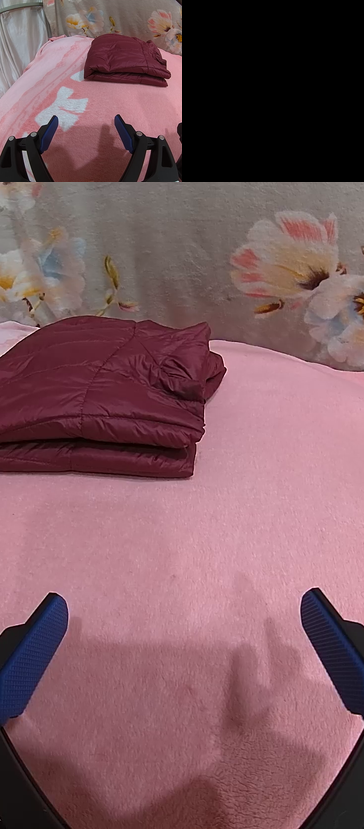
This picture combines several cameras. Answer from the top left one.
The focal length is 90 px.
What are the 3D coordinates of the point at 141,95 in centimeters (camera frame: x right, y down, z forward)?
(11.6, 1.0, 17.2)

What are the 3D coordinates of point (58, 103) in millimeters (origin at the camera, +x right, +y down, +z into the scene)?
(-72, 28, 181)

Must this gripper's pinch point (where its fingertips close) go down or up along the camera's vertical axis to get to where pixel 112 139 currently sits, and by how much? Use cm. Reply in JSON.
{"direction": "down", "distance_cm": 3.6}

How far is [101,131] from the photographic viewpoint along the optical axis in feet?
0.426

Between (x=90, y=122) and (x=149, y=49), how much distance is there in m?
0.275

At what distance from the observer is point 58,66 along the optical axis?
326mm

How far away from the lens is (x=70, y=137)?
125 mm

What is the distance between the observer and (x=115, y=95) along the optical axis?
18.4 cm

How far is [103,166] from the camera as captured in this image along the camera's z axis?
0.283 ft

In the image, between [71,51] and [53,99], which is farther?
[71,51]

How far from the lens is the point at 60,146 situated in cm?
11.2

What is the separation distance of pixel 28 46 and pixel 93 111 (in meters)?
0.530

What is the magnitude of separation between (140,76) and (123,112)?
106 millimetres

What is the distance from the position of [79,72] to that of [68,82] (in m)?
0.054

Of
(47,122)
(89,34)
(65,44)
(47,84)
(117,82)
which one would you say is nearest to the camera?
(47,122)

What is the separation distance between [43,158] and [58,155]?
3.0cm

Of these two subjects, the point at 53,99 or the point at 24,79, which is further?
the point at 24,79

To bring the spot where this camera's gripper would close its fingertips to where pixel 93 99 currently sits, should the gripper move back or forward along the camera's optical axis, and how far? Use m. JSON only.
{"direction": "forward", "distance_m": 0.055}

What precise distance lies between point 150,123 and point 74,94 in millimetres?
175

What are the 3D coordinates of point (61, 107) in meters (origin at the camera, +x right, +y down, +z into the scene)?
(-0.062, 0.036, 0.173)

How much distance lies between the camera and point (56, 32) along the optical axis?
0.490 m

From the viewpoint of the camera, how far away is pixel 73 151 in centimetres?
10.6

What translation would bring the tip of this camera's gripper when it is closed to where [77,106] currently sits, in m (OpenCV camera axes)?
(-0.021, -0.008, 0.044)

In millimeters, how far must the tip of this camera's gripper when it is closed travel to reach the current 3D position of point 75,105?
53

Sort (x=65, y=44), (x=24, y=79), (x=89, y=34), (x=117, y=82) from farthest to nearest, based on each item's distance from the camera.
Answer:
(x=89, y=34)
(x=65, y=44)
(x=24, y=79)
(x=117, y=82)

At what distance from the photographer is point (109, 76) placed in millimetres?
210

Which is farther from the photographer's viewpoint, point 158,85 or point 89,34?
point 89,34
